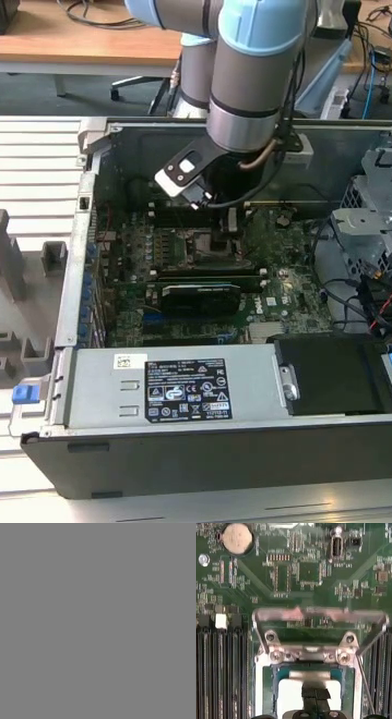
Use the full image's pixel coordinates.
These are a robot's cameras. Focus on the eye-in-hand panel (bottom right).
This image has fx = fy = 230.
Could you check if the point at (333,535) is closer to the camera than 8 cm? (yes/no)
no
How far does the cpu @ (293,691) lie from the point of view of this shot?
roughly 16.0 cm
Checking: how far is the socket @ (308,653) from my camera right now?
roughly 16.0 cm
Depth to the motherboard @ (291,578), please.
roughly 16.0 cm
